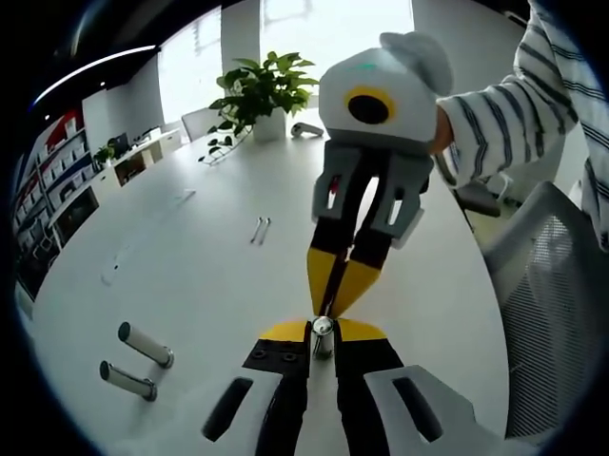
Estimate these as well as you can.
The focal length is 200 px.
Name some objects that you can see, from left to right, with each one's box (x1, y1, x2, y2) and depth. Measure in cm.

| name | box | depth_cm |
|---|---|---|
| gray mesh chair | [182, 108, 220, 142] | 115.0 |
| green potted plant | [208, 51, 319, 153] | 54.9 |

